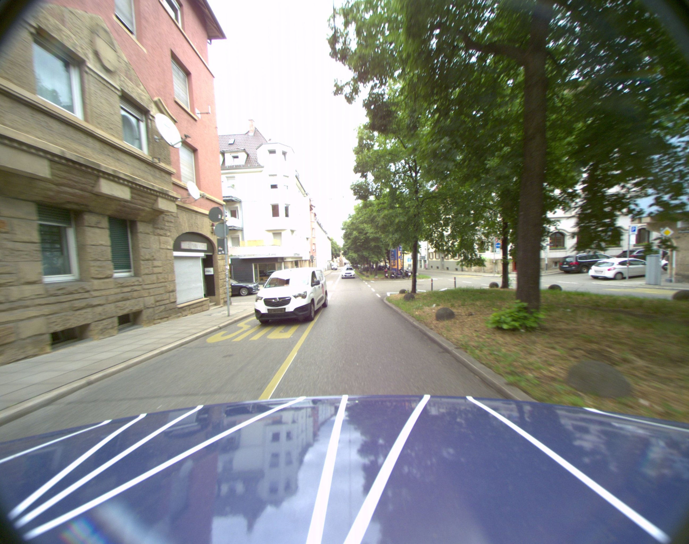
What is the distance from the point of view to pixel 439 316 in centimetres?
748

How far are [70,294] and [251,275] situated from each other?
20.5m

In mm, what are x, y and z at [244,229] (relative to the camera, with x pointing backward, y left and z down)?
(-27584, 11573, -5203)

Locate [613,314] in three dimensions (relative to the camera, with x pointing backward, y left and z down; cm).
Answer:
(-594, -656, 99)

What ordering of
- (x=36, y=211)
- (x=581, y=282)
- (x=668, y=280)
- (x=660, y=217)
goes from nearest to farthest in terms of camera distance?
(x=36, y=211), (x=660, y=217), (x=668, y=280), (x=581, y=282)

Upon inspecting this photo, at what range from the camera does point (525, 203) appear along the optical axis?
4.53 metres

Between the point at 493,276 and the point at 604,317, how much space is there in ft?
77.9

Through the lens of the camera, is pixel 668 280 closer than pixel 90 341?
No

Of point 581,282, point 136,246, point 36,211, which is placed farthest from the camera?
point 581,282

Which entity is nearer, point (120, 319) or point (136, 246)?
point (120, 319)

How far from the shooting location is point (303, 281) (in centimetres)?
927

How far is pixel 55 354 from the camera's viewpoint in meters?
5.55

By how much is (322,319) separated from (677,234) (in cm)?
2028

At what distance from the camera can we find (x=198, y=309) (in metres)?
10.4

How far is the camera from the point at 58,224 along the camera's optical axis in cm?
564

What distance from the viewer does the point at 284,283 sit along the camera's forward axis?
9.70 meters

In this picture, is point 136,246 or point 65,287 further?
point 136,246

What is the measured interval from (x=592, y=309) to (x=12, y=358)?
13.2 meters

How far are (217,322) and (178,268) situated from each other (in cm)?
280

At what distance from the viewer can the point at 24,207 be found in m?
4.85

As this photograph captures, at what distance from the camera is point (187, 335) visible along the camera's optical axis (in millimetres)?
6885

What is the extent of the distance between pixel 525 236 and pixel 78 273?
1005cm

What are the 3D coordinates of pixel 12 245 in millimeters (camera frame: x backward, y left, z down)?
(-4640, 6384, -553)
